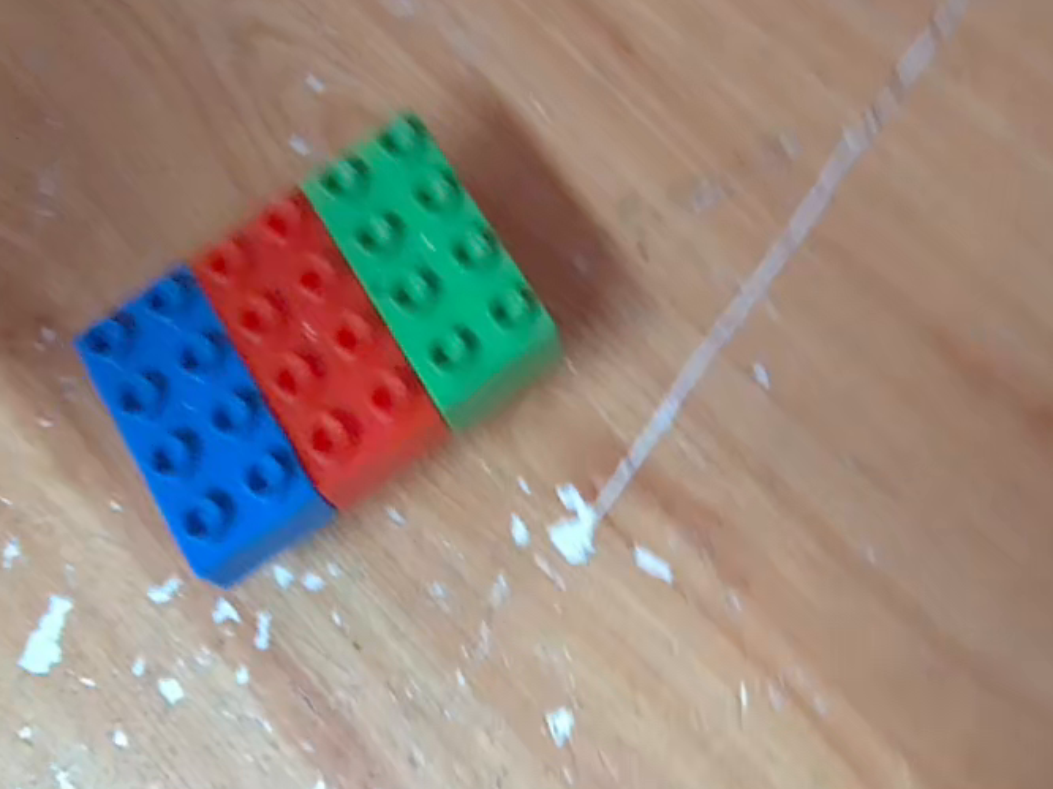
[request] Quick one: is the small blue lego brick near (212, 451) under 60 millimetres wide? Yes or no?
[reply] yes
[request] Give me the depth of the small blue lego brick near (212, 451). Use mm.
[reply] 240 millimetres
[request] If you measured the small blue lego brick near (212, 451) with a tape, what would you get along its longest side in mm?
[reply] 66 millimetres
